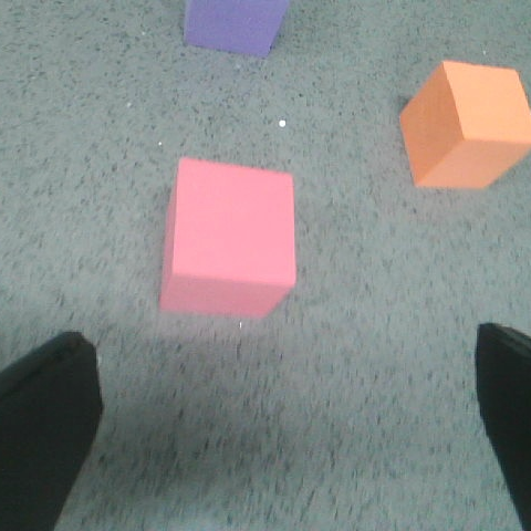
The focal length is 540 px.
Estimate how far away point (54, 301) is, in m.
0.283
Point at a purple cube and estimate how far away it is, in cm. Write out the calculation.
Pixel: (242, 27)
Edge pixels: (185, 28), (278, 28)
Apparent size = 278 - 185 = 93 px
Physical size ~ 6.3 cm
Depth = focal length * physical size / apparent size = 540 * 6.3 / 93 = 36.6 cm
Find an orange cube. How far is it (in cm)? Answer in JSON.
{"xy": [468, 127], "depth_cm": 34.2}
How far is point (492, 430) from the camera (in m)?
0.095
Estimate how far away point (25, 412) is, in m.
0.076
